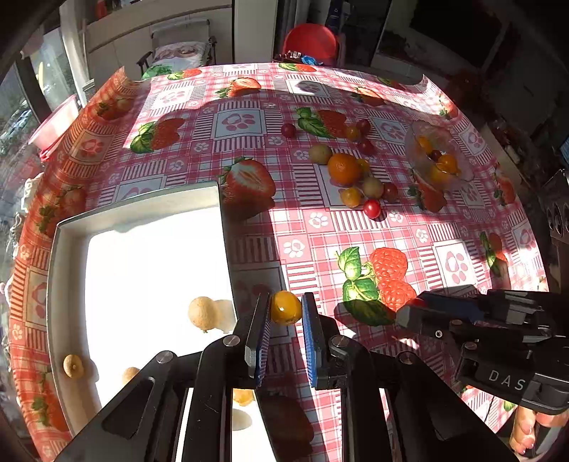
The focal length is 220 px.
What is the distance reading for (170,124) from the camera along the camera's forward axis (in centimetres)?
26.6

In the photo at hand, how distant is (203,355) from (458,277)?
0.939ft

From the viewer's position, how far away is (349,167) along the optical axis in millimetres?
220

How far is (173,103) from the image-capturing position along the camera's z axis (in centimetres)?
29.1

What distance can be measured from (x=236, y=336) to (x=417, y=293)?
198 mm

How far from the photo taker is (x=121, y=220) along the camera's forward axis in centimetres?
18.5

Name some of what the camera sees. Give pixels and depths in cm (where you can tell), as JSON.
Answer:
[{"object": "red chair", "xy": [309, 38]}, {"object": "pink tub", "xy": [57, 124]}, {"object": "yellow cherry tomato", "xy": [285, 307], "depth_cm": 11.5}, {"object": "white tray", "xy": [67, 227]}]

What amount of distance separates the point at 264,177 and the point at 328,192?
0.073 m

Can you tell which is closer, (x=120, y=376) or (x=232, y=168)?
(x=120, y=376)

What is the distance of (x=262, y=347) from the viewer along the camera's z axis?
8.0 cm

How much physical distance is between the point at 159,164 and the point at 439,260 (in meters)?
0.368

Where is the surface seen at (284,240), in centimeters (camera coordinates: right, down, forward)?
(-0.2, -0.2, 20.8)

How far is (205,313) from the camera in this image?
148 millimetres

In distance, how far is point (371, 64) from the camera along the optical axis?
1592mm

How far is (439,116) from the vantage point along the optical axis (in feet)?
1.222

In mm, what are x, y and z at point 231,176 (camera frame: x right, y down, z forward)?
(-62, -74, 232)

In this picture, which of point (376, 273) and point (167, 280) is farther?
point (376, 273)

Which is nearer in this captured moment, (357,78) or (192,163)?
(192,163)
